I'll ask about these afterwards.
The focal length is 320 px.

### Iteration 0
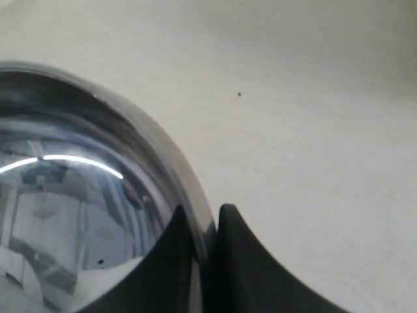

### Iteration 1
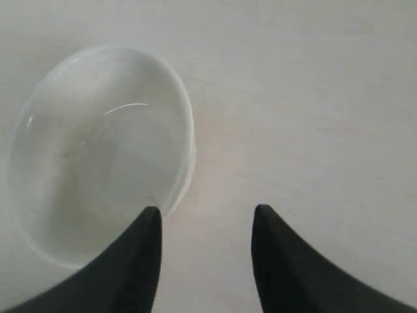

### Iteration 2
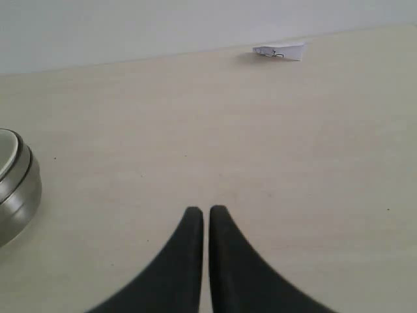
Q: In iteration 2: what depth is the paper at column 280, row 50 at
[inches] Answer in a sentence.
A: The z-distance from the camera to the paper at column 280, row 50 is 22.3 inches.
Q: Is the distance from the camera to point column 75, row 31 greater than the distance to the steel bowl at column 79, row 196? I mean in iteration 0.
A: Yes.
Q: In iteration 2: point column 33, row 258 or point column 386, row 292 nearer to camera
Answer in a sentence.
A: Between point column 33, row 258 and point column 386, row 292, the one that comes first in depth is point column 386, row 292.
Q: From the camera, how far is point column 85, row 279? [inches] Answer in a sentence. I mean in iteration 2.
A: Measured from the camera, point column 85, row 279 is 11.4 inches away.
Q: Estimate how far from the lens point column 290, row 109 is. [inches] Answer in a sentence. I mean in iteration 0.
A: Relative to the camera, point column 290, row 109 sits at a depth of 6.8 inches.
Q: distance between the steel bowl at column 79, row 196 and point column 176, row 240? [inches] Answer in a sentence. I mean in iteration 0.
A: The straight-line distance between the steel bowl at column 79, row 196 and point column 176, row 240 is 2.8 inches.
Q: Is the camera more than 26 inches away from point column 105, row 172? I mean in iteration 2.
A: No.
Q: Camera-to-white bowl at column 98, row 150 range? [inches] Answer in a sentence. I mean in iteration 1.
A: The white bowl at column 98, row 150 lies at roughly 9.3 inches from the camera.
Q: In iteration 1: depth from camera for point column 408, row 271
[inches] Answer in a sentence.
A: From where the picture was taken, point column 408, row 271 is about 5.7 inches away.
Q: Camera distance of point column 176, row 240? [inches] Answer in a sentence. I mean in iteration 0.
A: The range from the camera to point column 176, row 240 is 3.5 inches.
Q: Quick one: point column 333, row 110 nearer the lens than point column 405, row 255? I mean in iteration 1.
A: No.
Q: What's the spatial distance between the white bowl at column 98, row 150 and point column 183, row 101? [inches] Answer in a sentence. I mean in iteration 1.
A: The distance from the white bowl at column 98, row 150 to point column 183, row 101 is 2.9 inches.
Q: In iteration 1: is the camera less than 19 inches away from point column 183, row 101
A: Yes.
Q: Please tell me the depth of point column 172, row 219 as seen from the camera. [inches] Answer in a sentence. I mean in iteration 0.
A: Point column 172, row 219 sits 4.0 inches from the camera.
